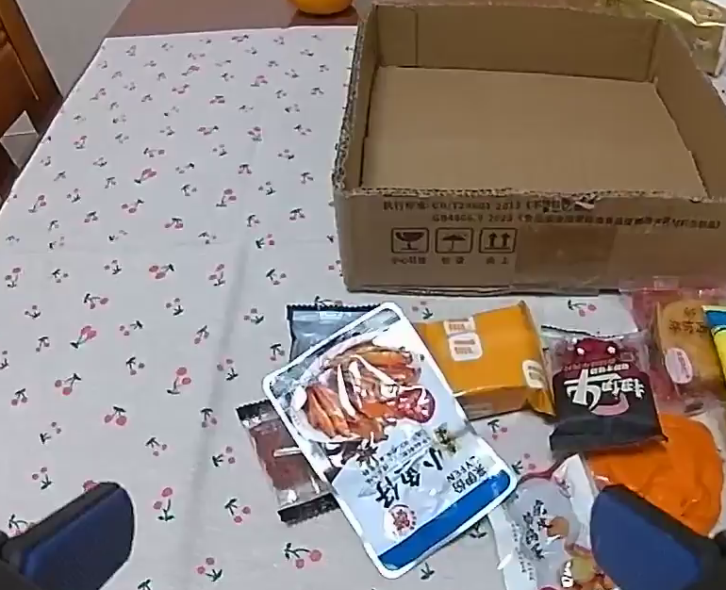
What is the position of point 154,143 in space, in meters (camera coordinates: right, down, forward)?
(-0.164, -0.120, 0.527)

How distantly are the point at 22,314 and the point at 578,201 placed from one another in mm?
342

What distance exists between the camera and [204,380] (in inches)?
14.83

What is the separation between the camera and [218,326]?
40.0cm

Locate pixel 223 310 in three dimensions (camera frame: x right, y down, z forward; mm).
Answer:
(-82, 9, 408)

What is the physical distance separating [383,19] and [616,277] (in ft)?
0.933

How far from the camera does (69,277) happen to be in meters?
0.434

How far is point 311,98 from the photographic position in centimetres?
55.6

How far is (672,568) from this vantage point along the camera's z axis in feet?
0.327

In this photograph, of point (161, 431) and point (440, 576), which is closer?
point (440, 576)

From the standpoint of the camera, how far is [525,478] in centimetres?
32.5

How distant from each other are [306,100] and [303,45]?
0.095 m

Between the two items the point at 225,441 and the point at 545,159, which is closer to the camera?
the point at 225,441

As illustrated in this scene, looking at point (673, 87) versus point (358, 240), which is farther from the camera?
point (673, 87)

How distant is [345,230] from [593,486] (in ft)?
0.603

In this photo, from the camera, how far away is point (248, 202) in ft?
1.551

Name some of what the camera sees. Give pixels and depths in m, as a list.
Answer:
- glossy white-and-blue pouch [387,436]: 0.323 m
- corrugated cardboard box [552,248]: 0.379 m
- small black-and-red packet [603,399]: 0.332 m
- squarish orange pack [486,356]: 0.347 m

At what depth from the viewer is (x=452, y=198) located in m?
0.355
